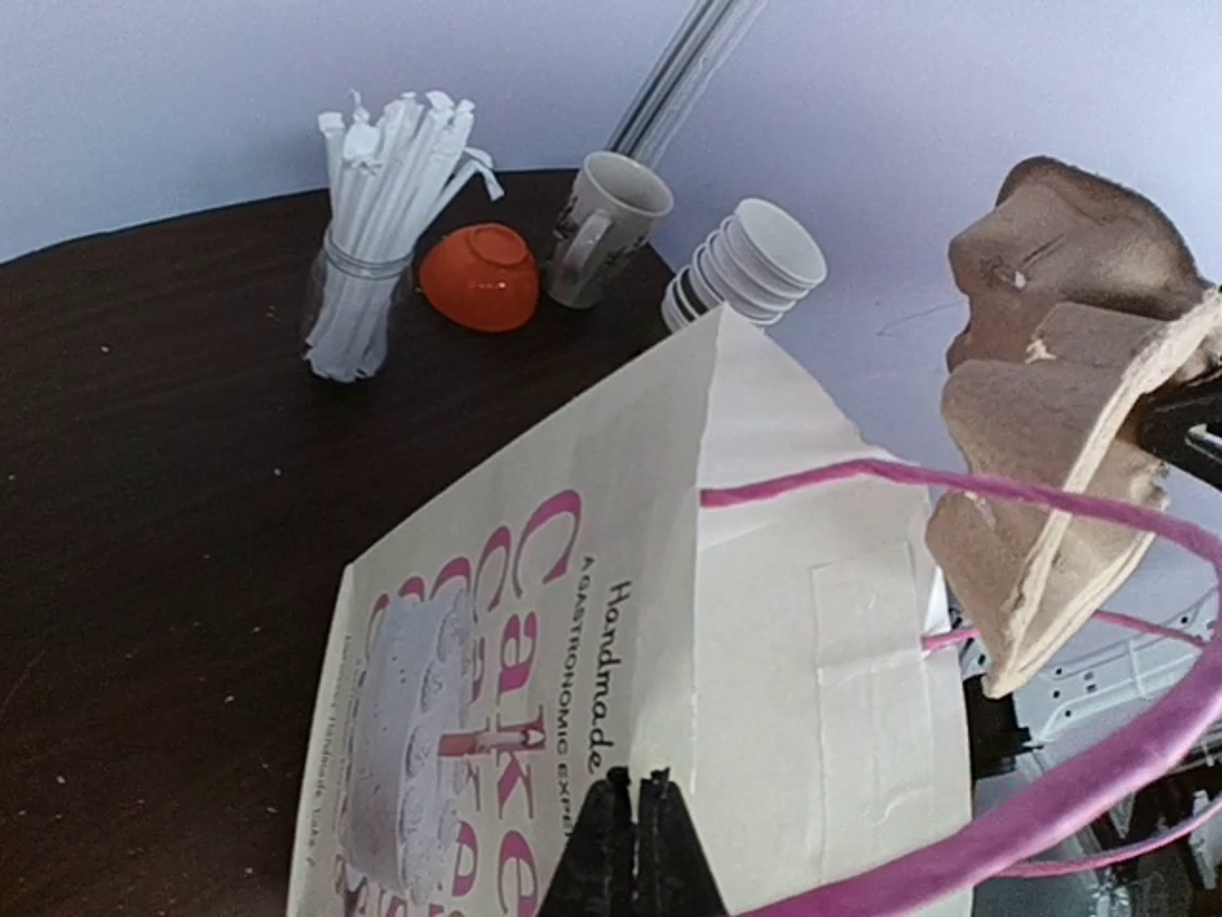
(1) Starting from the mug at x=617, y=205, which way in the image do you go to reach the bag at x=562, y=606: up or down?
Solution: down
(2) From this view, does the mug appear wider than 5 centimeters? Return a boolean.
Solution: true
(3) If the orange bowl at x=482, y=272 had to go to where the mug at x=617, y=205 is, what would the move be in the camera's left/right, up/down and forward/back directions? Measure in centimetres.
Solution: 11.8 to the right, then 5.4 up, then 1.3 back
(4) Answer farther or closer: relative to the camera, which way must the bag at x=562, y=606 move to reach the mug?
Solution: farther
